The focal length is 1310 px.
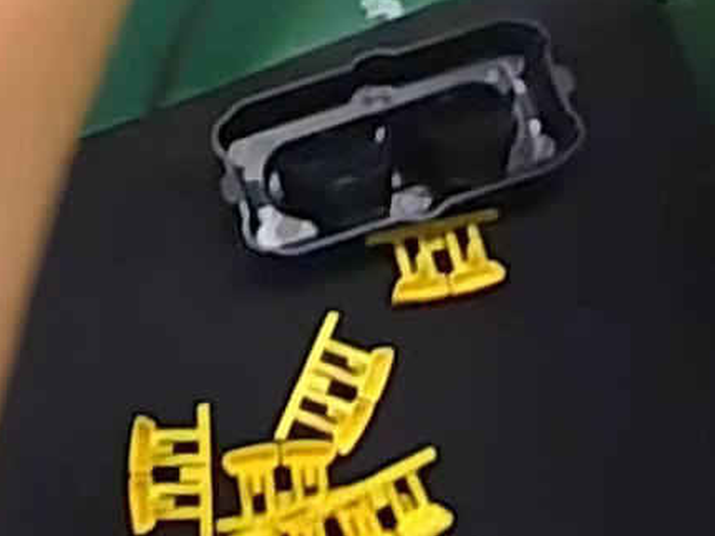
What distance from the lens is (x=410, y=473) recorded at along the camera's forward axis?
1.369 ft

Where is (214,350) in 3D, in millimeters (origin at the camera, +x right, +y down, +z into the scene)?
(-46, 27, 423)

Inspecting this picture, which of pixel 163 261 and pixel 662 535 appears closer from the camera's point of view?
pixel 163 261

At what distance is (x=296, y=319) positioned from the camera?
430 millimetres

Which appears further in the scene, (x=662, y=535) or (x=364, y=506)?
(x=662, y=535)

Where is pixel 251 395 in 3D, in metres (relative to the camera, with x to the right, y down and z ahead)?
(-0.034, 0.041, 0.423)

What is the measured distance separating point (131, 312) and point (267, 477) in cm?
6.9

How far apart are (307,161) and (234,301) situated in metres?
0.052

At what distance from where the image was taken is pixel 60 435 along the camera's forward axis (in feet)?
1.345

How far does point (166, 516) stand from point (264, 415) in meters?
0.046

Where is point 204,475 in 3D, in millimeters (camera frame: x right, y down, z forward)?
(-49, 67, 418)

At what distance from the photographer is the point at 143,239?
42.0 cm

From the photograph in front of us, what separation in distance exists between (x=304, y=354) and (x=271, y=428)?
0.027 m

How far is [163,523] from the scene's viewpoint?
413 millimetres

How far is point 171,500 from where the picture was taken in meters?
0.414

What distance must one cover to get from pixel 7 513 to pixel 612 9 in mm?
259

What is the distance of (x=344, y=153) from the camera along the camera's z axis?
43.8 cm

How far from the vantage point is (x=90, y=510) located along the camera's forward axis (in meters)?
0.409

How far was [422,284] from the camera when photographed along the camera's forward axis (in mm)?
434

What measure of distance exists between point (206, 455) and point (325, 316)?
0.060m
